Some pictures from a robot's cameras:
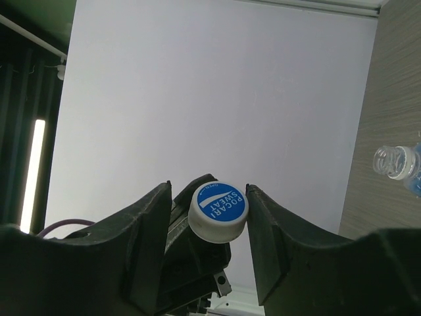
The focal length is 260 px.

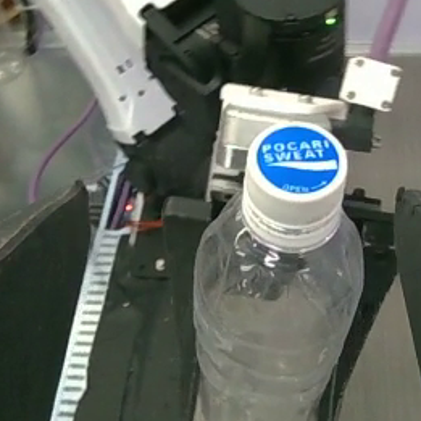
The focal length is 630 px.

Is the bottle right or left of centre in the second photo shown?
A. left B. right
B
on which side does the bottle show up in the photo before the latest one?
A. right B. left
A
